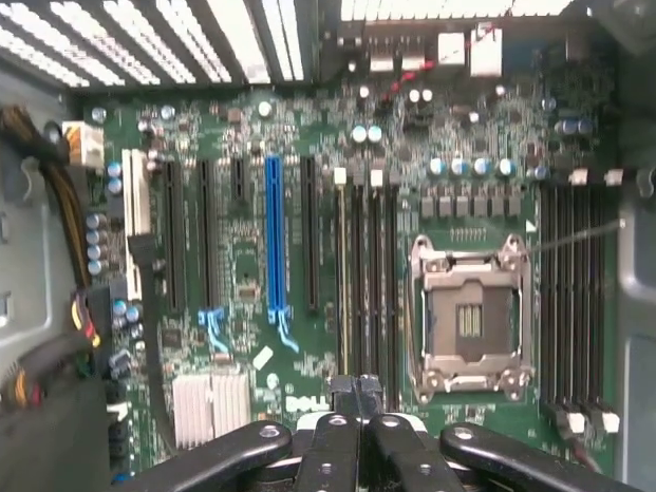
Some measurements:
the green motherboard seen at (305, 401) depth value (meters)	0.257
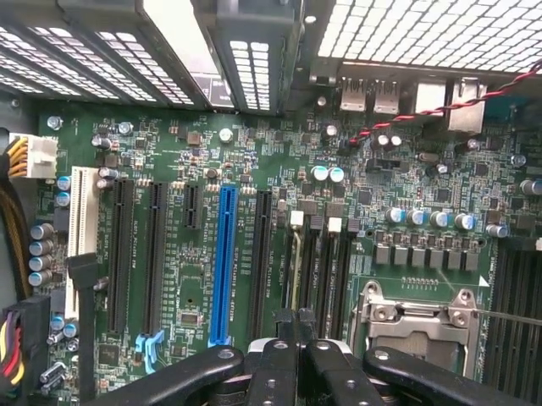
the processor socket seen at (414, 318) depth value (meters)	0.194
